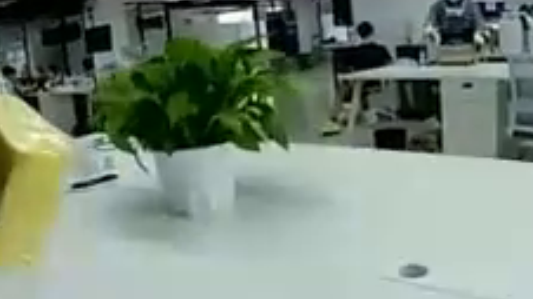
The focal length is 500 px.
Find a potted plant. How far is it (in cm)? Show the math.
Location: (196, 102)
Opposite edges: (154, 154), (268, 55)
Size in pixels = √((268 − 154)² + (154 − 55)²) = 151 px
True size ≈ 27.3 cm
Distance from the camera = focal length × true size / size in pixels = 500 × 27.3 / 151 = 90.4 cm
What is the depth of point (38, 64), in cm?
568.7
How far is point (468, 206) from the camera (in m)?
0.808
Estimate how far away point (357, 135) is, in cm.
445.5
